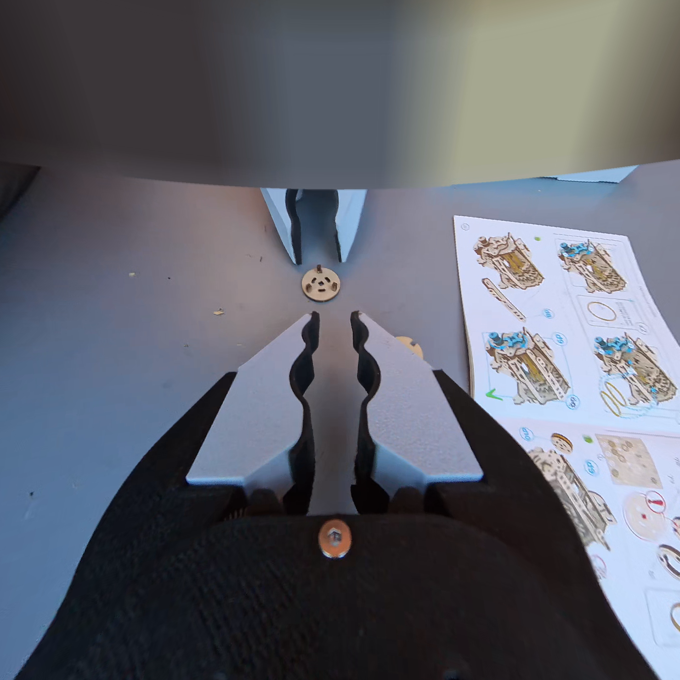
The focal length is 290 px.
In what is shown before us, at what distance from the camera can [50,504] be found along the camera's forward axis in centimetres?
13.9

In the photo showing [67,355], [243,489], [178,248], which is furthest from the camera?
[178,248]

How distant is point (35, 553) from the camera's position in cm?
13.1

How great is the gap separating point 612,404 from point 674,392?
0.04 metres

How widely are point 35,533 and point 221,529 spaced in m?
0.16

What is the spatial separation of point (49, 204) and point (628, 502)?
1.344 ft

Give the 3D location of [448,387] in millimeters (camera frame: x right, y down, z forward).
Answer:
(34, 15, 88)

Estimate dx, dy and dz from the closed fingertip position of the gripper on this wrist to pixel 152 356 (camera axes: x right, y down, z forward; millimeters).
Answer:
(-110, 23, 16)

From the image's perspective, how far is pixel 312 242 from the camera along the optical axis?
20.9 centimetres

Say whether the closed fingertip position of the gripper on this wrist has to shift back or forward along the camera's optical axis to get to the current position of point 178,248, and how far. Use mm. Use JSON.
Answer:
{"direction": "forward", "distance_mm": 46}

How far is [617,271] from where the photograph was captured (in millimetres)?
216

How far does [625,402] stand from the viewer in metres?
0.17

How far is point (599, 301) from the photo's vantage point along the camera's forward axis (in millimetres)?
203

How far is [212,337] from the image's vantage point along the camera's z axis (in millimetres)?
176

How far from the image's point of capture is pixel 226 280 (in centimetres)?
19.2

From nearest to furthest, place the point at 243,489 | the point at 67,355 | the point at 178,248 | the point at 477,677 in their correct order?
the point at 477,677 → the point at 243,489 → the point at 67,355 → the point at 178,248

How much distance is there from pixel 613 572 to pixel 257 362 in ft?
0.66

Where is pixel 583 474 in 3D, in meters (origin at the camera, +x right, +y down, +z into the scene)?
(0.133, 0.073, 0.156)

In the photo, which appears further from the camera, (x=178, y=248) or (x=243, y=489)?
(x=178, y=248)

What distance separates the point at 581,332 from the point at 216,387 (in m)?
0.22

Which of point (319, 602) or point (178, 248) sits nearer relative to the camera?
point (319, 602)

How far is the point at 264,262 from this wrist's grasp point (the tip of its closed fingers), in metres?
0.08

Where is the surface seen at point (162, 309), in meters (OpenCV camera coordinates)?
(-0.113, -0.020, 0.181)

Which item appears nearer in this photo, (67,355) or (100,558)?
(100,558)

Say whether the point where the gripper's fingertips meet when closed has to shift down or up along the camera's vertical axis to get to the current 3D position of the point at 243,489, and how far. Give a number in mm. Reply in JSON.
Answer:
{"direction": "down", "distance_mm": 46}

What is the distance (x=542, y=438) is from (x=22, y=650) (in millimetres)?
262

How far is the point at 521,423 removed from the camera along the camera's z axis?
6.58 inches
